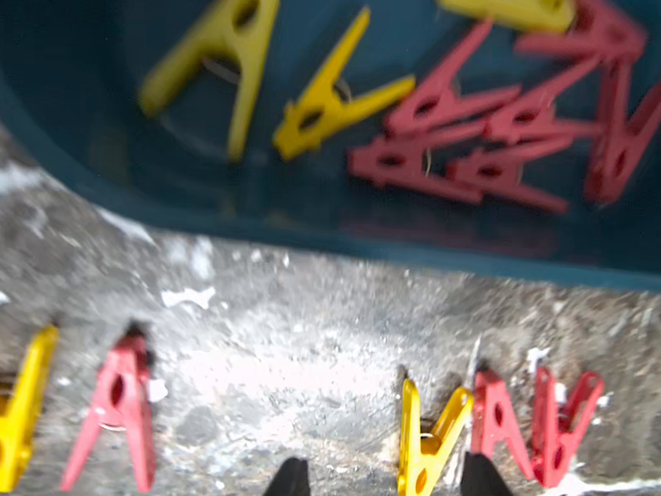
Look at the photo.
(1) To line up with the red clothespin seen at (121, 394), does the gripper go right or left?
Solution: left
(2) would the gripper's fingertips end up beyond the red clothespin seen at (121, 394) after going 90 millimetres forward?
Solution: yes
